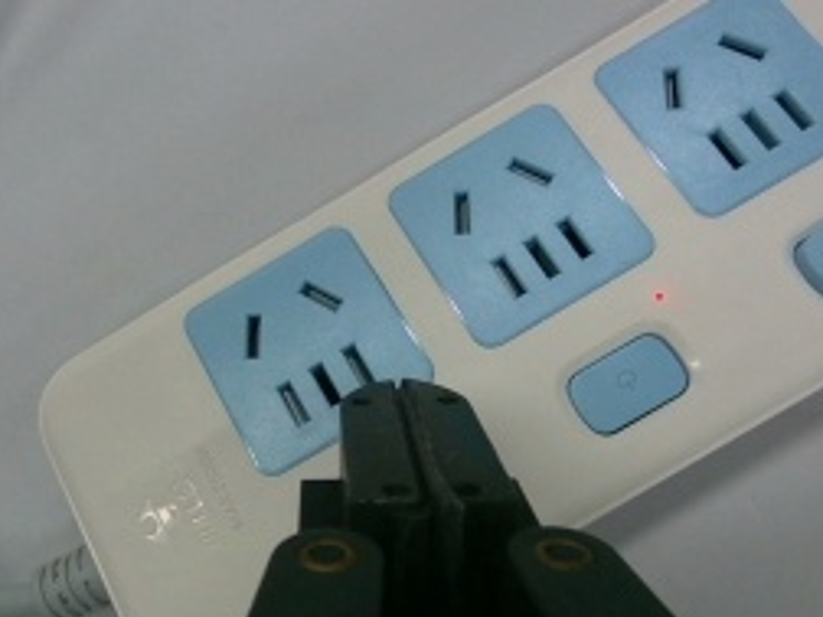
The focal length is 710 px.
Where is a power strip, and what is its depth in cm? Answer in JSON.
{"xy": [729, 204], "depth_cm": 11.6}
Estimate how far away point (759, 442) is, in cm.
13.6
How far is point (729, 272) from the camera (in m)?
0.114
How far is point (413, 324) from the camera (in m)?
0.121
